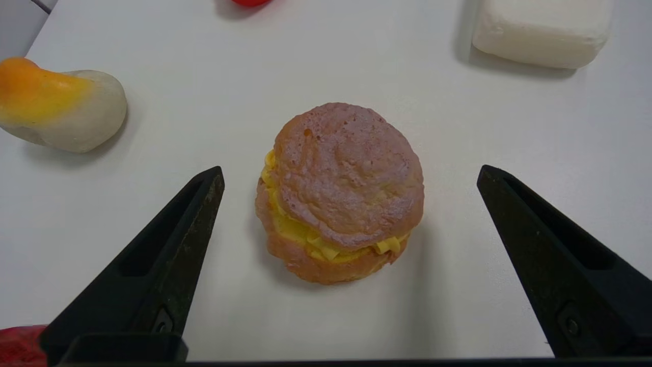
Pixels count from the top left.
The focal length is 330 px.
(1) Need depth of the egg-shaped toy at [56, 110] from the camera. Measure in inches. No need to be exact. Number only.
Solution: 6
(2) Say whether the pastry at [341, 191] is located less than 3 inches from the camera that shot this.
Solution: No
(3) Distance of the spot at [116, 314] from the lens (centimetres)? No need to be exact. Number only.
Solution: 6
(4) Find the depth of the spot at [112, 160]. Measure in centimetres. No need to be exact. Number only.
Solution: 20
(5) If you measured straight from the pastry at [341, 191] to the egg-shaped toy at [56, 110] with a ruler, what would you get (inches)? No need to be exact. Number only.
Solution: 6
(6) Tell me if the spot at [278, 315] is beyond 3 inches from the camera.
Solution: Yes
